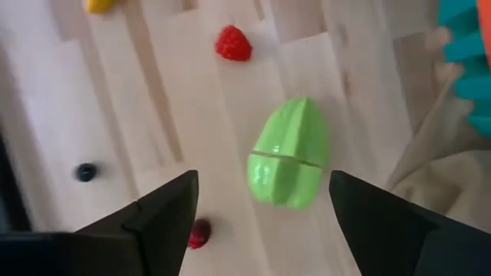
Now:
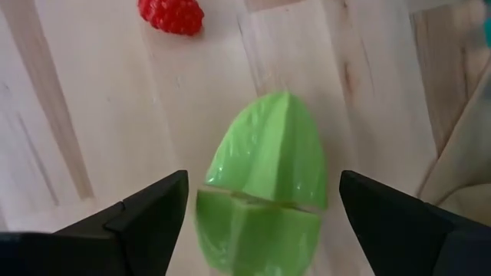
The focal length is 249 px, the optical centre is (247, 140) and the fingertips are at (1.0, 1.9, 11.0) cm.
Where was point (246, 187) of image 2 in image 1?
[279, 152]
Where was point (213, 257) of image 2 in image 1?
[259, 191]
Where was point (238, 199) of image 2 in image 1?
[274, 157]
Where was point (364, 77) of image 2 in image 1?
[359, 84]
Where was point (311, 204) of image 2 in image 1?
[317, 162]
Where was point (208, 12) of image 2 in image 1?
[254, 45]
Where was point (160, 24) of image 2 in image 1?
[225, 55]
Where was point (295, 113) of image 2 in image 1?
[308, 108]
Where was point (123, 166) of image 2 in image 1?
[201, 142]
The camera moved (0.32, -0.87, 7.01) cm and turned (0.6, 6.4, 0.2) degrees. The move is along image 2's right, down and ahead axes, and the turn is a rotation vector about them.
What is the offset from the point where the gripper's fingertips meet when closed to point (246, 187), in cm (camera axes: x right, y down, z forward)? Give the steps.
Same point in image 1: (279, 152)
Lens distortion: small
Without the rotation = (279, 152) rotated by (-0.6, -6.4, -0.2) degrees = (251, 154)
Parallax in y = 154 - 187 = -33 px
Pixels from centre = 154 - 140 = 14 px
Depth = (focal length × move down - pixels from centre × move ahead) / parallax = (249 × (-0.87) - 14 × 7.01) / (-33) = (-216.63 - 98.14) / (-33) = -314.77 / (-33) = 9.5 cm
Right of the camera = (x - centre x) × depth / focal length = (246 - 247) × 9.5 / 249 = 0.0 cm
Down from the camera = (y - centre y) × depth / focal length = (187 - 140) × 9.5 / 249 = 1.8 cm
From the fingertips = (right, down, depth) - fingertips = (0.0, 1.8, 9.5) - (1.0, 1.9, 11.0) = (-1.0, -0.1, -1.5) cm
Is that point where the fingertips would close? yes
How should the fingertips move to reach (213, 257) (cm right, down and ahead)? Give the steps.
Same point in image 1: (259, 191)
Lens distortion: small
Without the rotation = (259, 191) rotated by (-0.6, -6.4, -0.2) degrees = (231, 194)
Parallax in y = 194 - 257 = -63 px
Pixels from centre = 194 - 140 = 54 px
Depth = (focal length × move down - pixels from centre × move ahead) / parallax = (249 × (-0.87) - 54 × 7.01) / (-63) = (-216.63 - 378.54) / (-63) = -595.17 / (-63) = 9.4 cm
Right of the camera = (x - centre x) × depth / focal length = (213 - 247) × 9.4 / 249 = -1.3 cm
Down from the camera = (y - centre y) × depth / focal length = (257 - 140) × 9.4 / 249 = 4.4 cm
From the fingertips = (right, down, depth) - fingertips = (-1.3, 4.4, 9.4) - (1.0, 1.9, 11.0) = (-2.3, 2.5, -1.6) cm
Is that point where the fingertips would close? no
